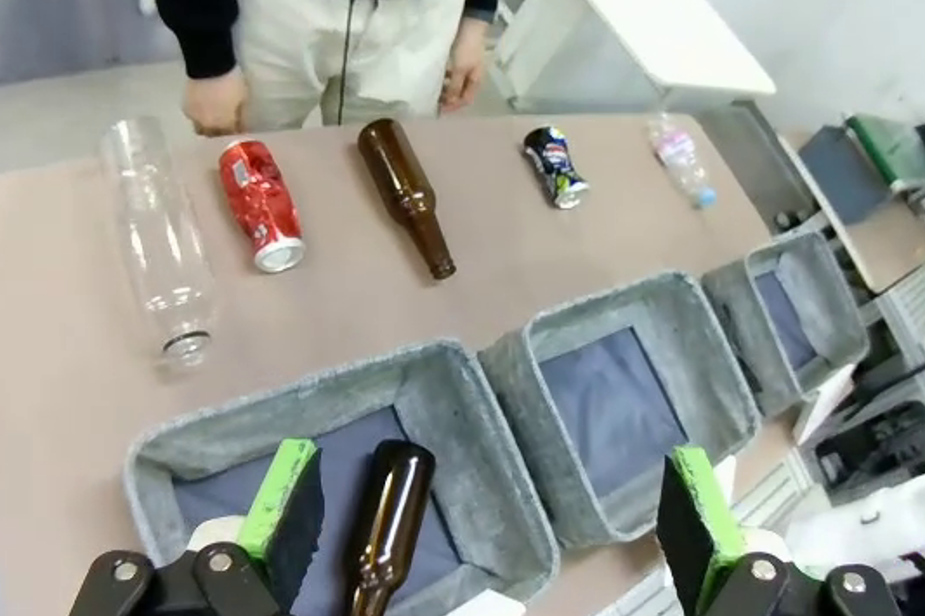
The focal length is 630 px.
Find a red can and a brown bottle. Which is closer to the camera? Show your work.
Red can: at (262, 207), depth ≈ 56.9 cm
Brown bottle: at (405, 190), depth ≈ 66.1 cm
Comparison: 56.9 < 66.1
Closer: red can
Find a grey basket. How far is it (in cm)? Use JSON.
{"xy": [625, 373], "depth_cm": 72.2}
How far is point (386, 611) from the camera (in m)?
0.451
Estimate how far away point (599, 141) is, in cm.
94.1
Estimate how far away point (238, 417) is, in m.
0.417
